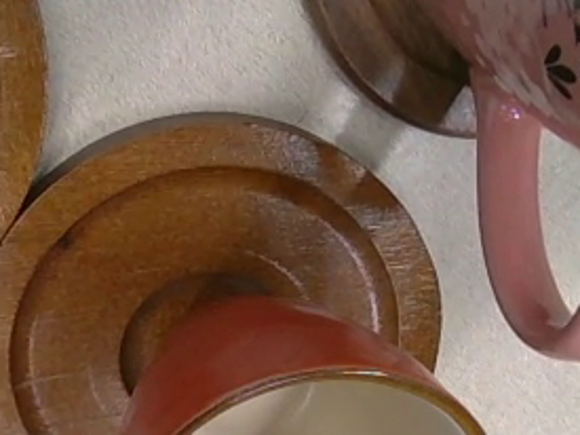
Distance of pixel (x=85, y=77) from the lens (centimeters)? Digits only. 17.0
Please verify whether the lens is less than 6 cm from pixel (x=148, y=406). No.
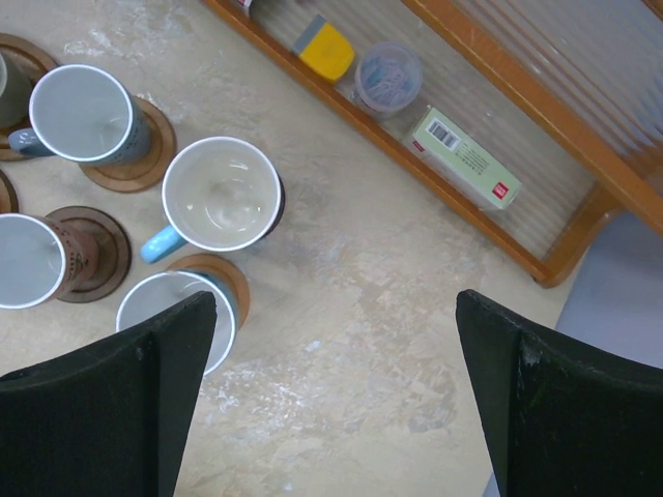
Distance of pixel (x=251, y=268) from the lens (centimeters)? Digits only. 40.4
Please verify whether the lens is less than 25 cm from pixel (x=299, y=166). No.
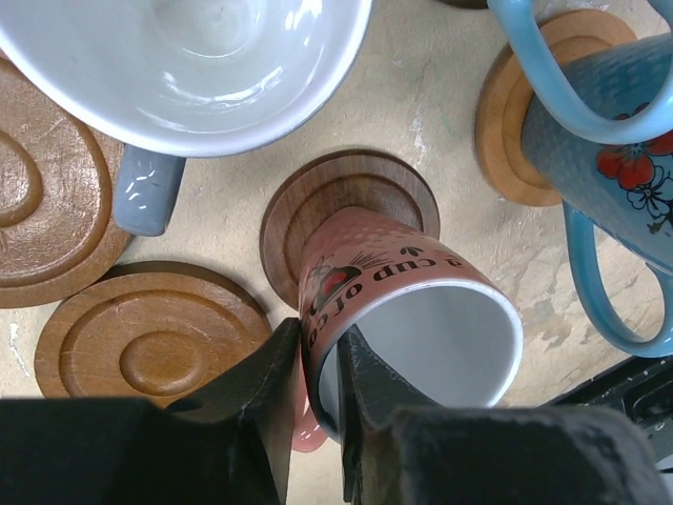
Distance of pixel (x=587, y=311) from the lens (centimeters)? Digits only. 17.9
Please verify whether the lens is less than 10 cm from pixel (x=200, y=302). No.
